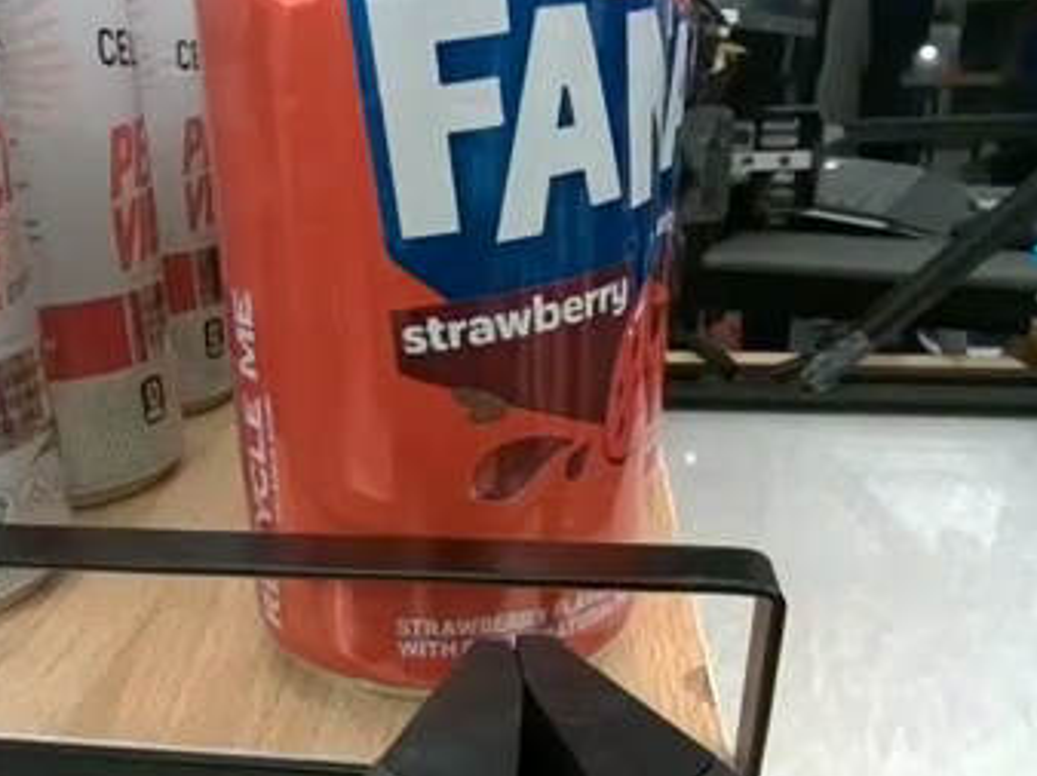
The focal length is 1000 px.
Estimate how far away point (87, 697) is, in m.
0.160
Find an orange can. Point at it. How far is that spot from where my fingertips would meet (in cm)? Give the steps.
Where the fingertips would meet: pixel (503, 677), depth ≈ 11.0 cm
Orange can: pixel (446, 78), depth ≈ 11.4 cm
Forward = object depth - fingertip depth = 11.4 - 11.0 = 0.4 cm
Right of the fingertips ≈ -0.6 cm
Down from the fingertips ≈ -6.8 cm
Straight-line distance = √(forward² + right² + down²) = √(0.4² + (-0.6)² + (-6.8)²) = 6.8 cm
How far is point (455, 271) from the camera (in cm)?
12.2
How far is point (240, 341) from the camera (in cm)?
14.4
